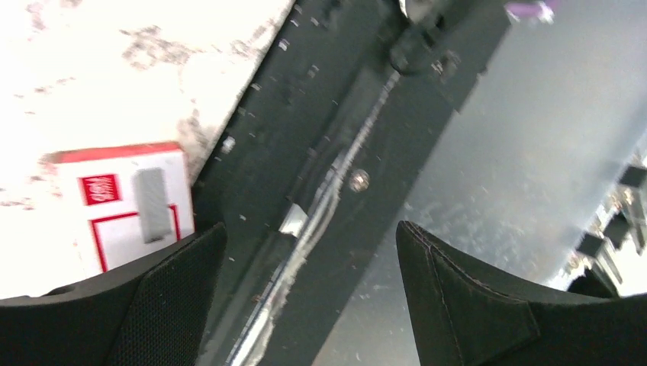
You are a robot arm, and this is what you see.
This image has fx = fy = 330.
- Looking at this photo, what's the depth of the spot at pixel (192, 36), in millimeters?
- 118 mm.
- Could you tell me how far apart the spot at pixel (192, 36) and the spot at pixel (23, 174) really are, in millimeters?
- 72 mm.
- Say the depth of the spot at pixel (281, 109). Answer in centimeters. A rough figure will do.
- 15 cm.
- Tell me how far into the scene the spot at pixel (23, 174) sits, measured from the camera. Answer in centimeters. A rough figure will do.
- 11 cm.
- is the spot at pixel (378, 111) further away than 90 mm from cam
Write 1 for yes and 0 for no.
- 1
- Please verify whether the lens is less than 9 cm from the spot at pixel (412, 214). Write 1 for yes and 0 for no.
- 0
